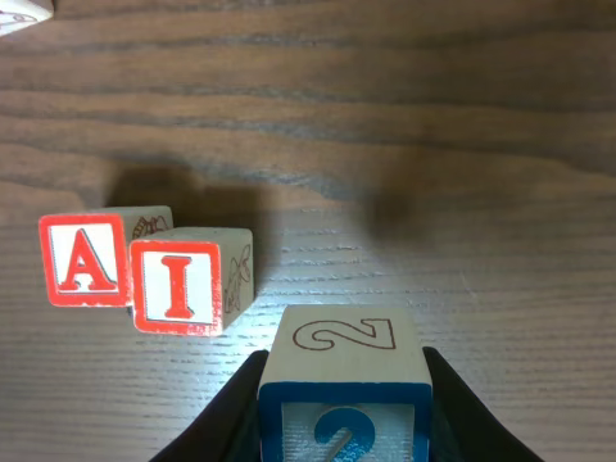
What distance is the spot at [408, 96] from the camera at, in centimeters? 13.8cm
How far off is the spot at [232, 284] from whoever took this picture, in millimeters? 138mm
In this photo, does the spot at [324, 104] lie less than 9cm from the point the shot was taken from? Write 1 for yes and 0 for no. 0
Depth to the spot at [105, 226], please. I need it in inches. 5.2in
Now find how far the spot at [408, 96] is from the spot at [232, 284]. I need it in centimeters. 8.6cm
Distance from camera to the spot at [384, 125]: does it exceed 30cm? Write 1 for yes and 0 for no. 0
